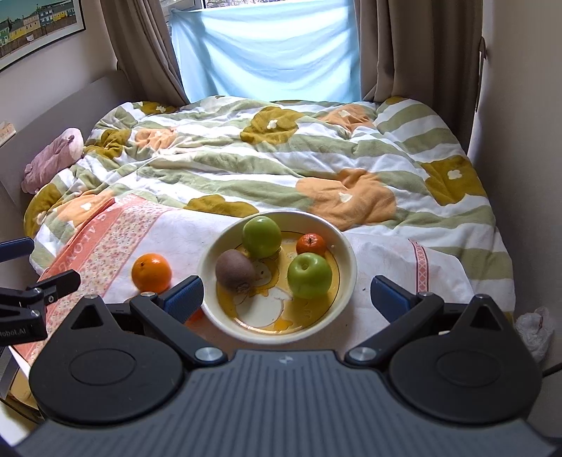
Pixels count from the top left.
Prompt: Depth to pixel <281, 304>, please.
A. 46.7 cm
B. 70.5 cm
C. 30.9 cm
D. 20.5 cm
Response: C. 30.9 cm

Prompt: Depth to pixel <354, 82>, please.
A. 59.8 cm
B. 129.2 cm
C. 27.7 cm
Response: B. 129.2 cm

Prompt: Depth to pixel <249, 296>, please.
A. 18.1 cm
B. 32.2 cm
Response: B. 32.2 cm

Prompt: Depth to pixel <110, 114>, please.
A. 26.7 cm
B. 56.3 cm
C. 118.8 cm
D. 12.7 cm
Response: C. 118.8 cm

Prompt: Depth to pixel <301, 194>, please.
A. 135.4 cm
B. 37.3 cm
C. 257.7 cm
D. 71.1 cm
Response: D. 71.1 cm

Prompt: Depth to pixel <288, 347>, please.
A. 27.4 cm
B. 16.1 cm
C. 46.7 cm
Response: A. 27.4 cm

